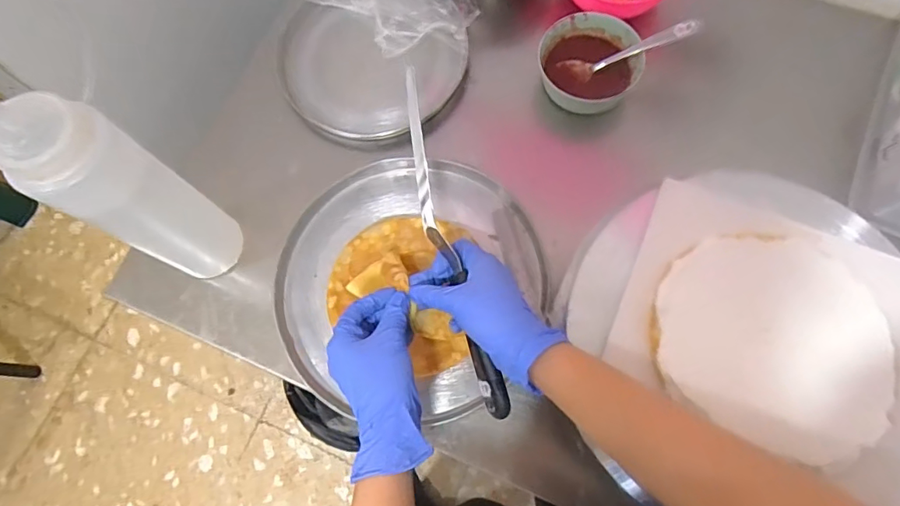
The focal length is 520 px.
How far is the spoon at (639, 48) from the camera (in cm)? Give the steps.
Edge pixels: (569, 71), (701, 27)
Real size across the view ≈ 16.0 cm
Size in the image = sqrt((701 - 569)^2 + (71 - 27)^2) = 139 px
Distance = focal length * real size / size in the image = 520 * 16.0 / 139 = 59.9 cm
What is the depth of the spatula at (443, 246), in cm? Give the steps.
Edge pixels: (407, 73), (506, 418)
Real size across the view ≈ 30.2 cm
Size in the image = sqrt((506 - 407)^2 + (418 - 73)^2) = 359 px
Distance = focal length * real size / size in the image = 520 * 30.2 / 359 = 43.7 cm
